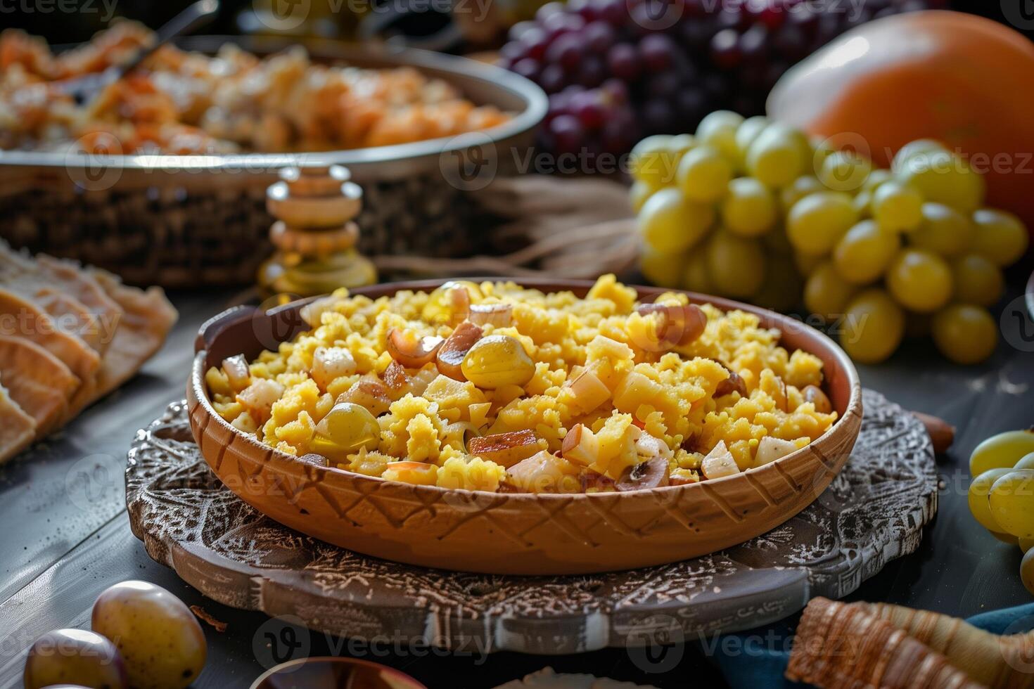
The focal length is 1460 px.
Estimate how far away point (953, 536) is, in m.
0.606
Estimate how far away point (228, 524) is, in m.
0.547
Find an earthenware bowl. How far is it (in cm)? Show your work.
Pixel: (513, 517)
Edges: (208, 460), (818, 491)
Span in the image = sqrt((818 - 208)**2 + (491 - 460)**2) = 611 px
True span ~ 21.3 cm
Distance from the camera = focal length * true span / span in the image = 1460 * 21.3 / 611 = 50.9 cm
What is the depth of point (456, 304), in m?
0.619
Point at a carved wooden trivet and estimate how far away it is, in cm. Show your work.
Pixel: (536, 607)
Edges: (157, 558), (914, 545)
Span in the image = sqrt((914 - 157)**2 + (558 - 545)**2) = 757 px
True span ~ 26.8 cm
Distance from the camera = focal length * true span / span in the image = 1460 * 26.8 / 757 = 51.7 cm
